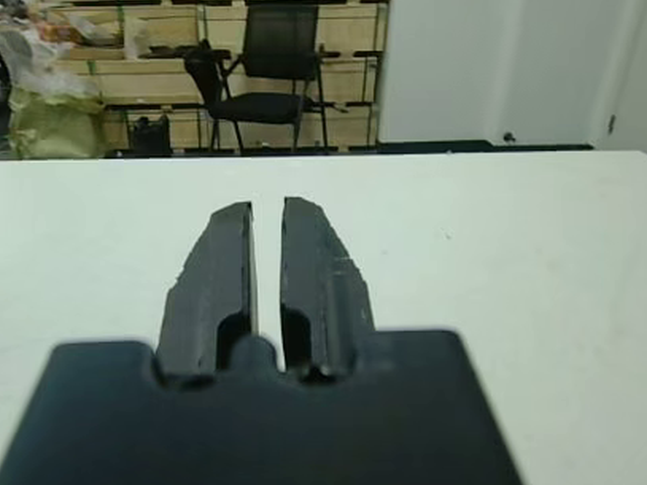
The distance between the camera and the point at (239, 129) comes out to 2.6 metres.
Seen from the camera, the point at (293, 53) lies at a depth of 2.3 metres.
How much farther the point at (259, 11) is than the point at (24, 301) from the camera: 2.0 metres.
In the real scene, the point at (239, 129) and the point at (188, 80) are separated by 0.4 metres, point to point.
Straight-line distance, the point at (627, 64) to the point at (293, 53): 1.6 metres.
